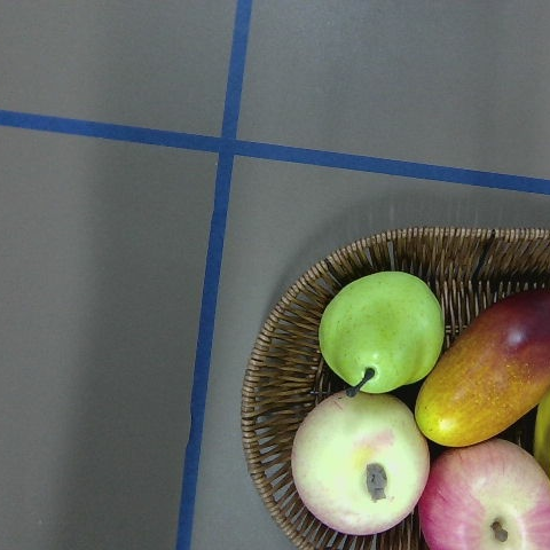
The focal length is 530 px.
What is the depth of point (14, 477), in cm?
36.4
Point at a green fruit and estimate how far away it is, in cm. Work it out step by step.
Location: (380, 329)
Edge pixels: (323, 353), (441, 310)
Size in the image = √((441 - 323)² + (353 - 310)²) = 126 px
Physical size ≈ 7.4 cm
Depth = focal length × physical size / size in the image = 530 × 7.4 / 126 = 31.1 cm
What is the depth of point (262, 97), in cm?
35.6
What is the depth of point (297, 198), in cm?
36.0
